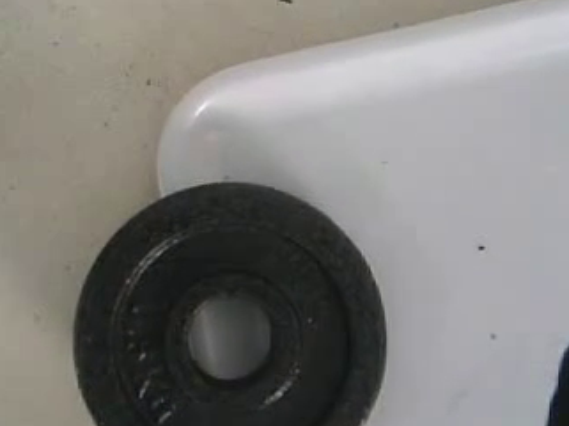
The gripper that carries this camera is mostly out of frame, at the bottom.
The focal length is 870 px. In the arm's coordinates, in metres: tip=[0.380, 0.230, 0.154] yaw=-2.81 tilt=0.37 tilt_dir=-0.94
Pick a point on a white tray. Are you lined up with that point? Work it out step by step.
White tray: at (550, 173)
Going straight down, the gripper lands at: (256, 292)
Error right in the picture ~ 0.087 m
Error up in the picture ~ 0.037 m
Picture right, in the arm's axes = (cos(yaw), sin(yaw)) = (cos(-2.81), sin(-2.81)) = (-0.946, -0.326)
Picture up, in the arm's axes = (-sin(yaw), cos(yaw)) = (0.326, -0.946)
Move = error right * picture right + error up * picture up = 0.087 * (-0.946, -0.326) + 0.037 * (0.326, -0.946) = (-0.070, -0.063) m
Target = tip + move = (0.380, 0.230) + (-0.070, -0.063) = (0.310, 0.167) m
Length of the move = sqrt((-0.070)**2 + (-0.063)**2) = 0.094 m
Lined up (within 0.02 m)? 0.094 >= 0.02, so no
